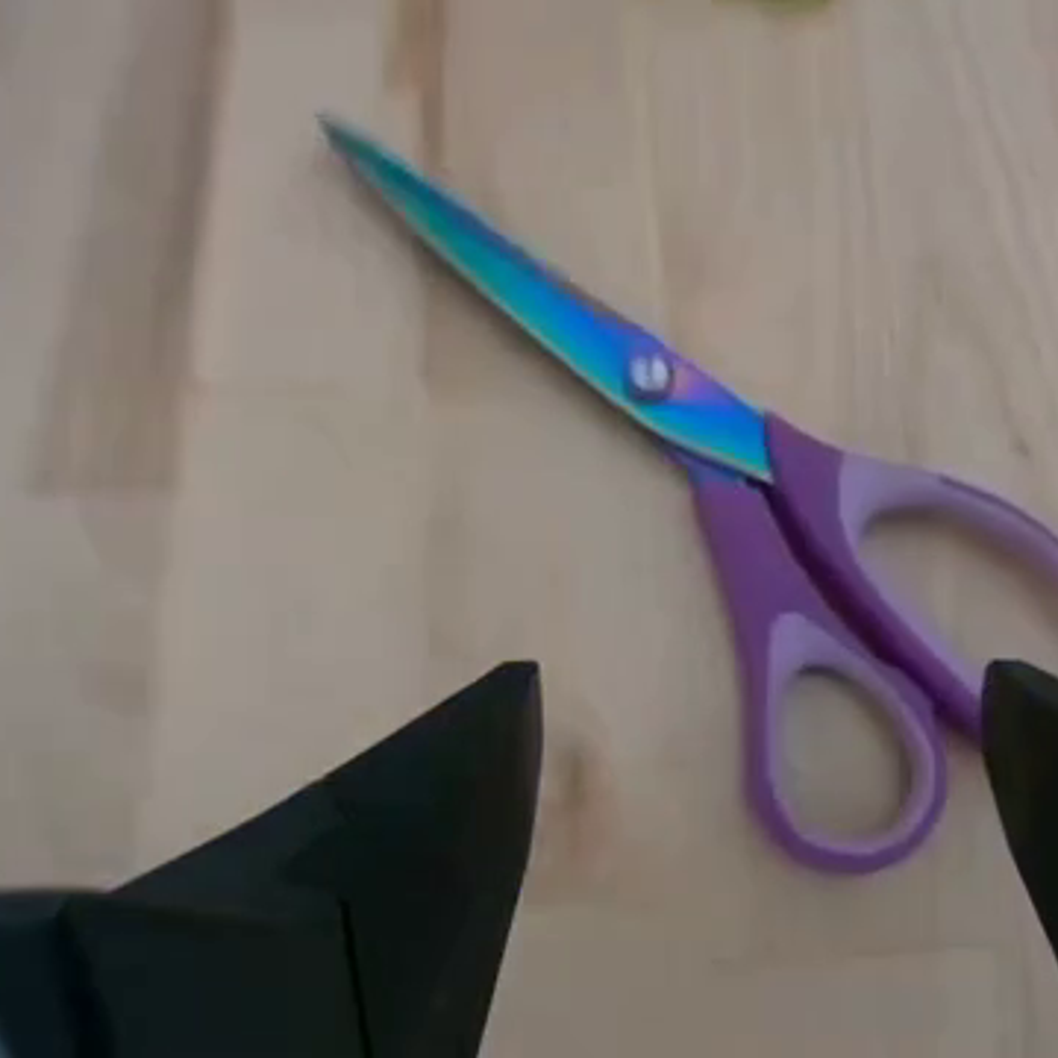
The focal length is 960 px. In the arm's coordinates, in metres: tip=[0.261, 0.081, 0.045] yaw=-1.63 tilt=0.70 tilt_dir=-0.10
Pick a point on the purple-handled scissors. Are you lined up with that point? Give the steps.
Purple-handled scissors: at (792, 498)
Going straight down, the gripper lands at: (717, 754)
Error right in the picture ~ 0.013 m
Error up in the picture ~ 0.045 m
Picture right, in the arm's axes = (cos(yaw), sin(yaw)) = (cos(-1.63), sin(-1.63)) = (-0.059, -0.998)
Picture up, in the arm's axes = (-sin(yaw), cos(yaw)) = (0.998, -0.059)
Move = error right * picture right + error up * picture up = 0.013 * (-0.059, -0.998) + 0.045 * (0.998, -0.059) = (0.044, -0.016) m
Target = tip + move = (0.261, 0.081) + (0.044, -0.016) = (0.305, 0.065) m
Distance to move = sqrt(0.044**2 + (-0.016)**2) = 0.047 m
Lined up (within 0.02 m)? 0.047 >= 0.02, so no
